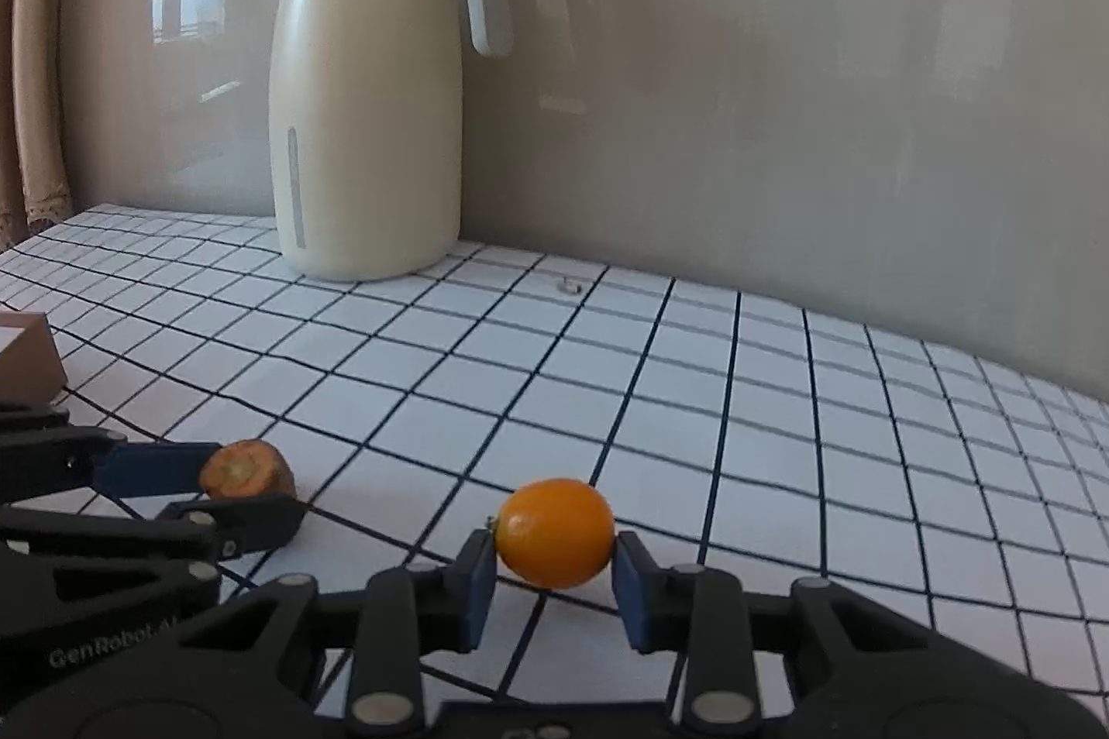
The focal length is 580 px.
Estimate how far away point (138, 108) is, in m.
0.47
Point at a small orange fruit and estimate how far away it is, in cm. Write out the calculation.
Pixel: (553, 529)
Edge pixels: (554, 479), (554, 589)
Apparent size = 589 − 479 = 110 px
Real size ≈ 2.8 cm
Distance from the camera = focal length × real size / apparent size = 580 × 2.8 / 110 = 14.8 cm
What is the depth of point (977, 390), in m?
0.31
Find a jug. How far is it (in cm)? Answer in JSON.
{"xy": [364, 127], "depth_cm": 30.4}
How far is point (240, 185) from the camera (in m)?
0.49
